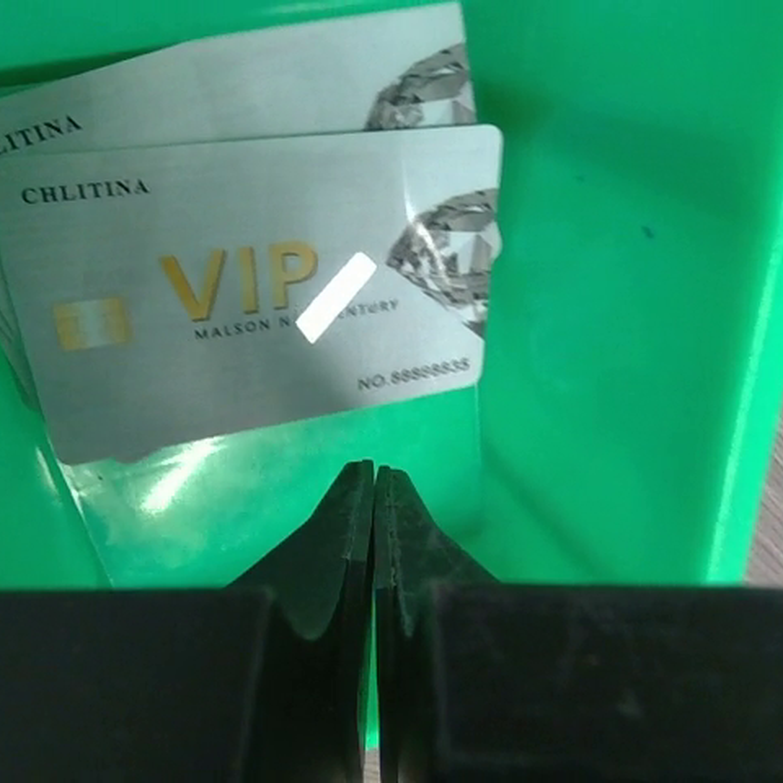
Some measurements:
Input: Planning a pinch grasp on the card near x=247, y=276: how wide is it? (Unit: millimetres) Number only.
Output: 50
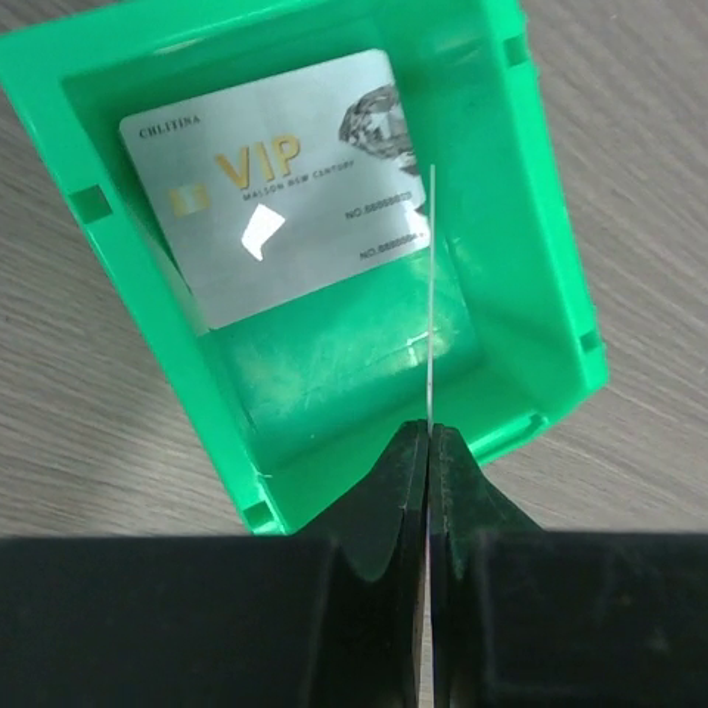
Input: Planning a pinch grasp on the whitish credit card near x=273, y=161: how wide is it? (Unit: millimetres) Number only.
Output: 87
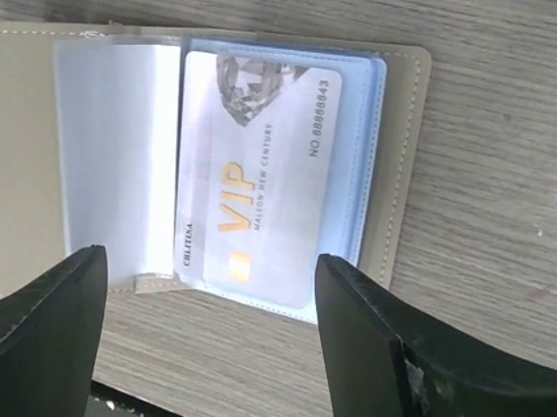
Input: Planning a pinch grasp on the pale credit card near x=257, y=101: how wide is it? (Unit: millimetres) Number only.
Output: 53
